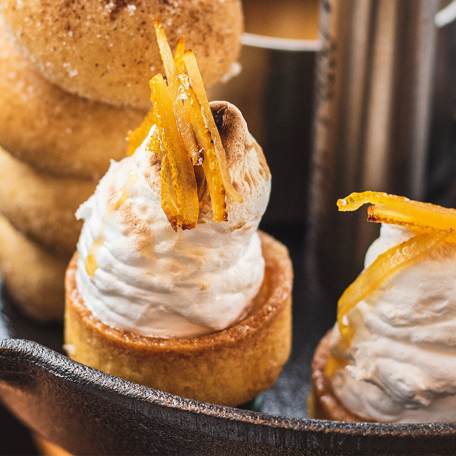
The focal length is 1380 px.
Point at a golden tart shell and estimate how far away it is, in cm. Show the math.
Pixel: (201, 355)
Edge pixels: (68, 353), (290, 334)
Size in the image = sqrt((290 - 68)**2 + (353 - 334)**2) = 223 px
True size ~ 4.5 cm
Distance = focal length * true size / size in the image = 1380 * 4.5 / 223 = 27.8 cm
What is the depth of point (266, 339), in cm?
28.3
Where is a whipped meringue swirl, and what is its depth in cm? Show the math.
Pixel: (169, 258)
Edge pixels: (100, 319), (262, 153)
Size in the image = sqrt((262 - 100)**2 + (319 - 153)**2) = 232 px
True size ~ 4.5 cm
Distance = focal length * true size / size in the image = 1380 * 4.5 / 232 = 26.8 cm
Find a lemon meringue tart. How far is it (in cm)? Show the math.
Pixel: (181, 252)
Edge pixels: (181, 41), (184, 395)
Size in the image = sqrt((184 - 181)**2 + (395 - 41)**2) = 354 px
True size ~ 7.0 cm
Distance = focal length * true size / size in the image = 1380 * 7.0 / 354 = 27.3 cm
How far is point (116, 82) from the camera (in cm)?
28.9
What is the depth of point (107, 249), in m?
0.272
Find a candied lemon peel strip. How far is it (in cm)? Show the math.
Pixel: (184, 139)
Edge pixels: (157, 19), (195, 225)
Size in the image = sqrt((195 - 157)**2 + (225 - 19)**2) = 209 px
True size ~ 3.9 cm
Distance = focal length * true size / size in the image = 1380 * 3.9 / 209 = 25.8 cm
